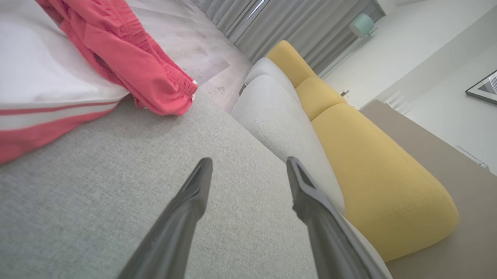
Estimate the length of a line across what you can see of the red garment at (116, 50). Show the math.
True size ≈ 5.9 cm
Edges: (95, 69), (143, 28)
Size in the image = sqrt((143 - 95)^2 + (69 - 28)^2) = 63 px
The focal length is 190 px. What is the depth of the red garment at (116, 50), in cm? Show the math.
Depth = focal length * true size / size in the image = 190 * 5.9 / 63 = 17.8 cm
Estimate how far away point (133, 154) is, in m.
0.185
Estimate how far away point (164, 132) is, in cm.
23.0
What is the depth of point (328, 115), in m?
1.547
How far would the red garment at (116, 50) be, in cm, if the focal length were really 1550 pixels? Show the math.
Depth = focal length * true size / size in the image = 1550 * 5.9 / 63 = 145.2 cm
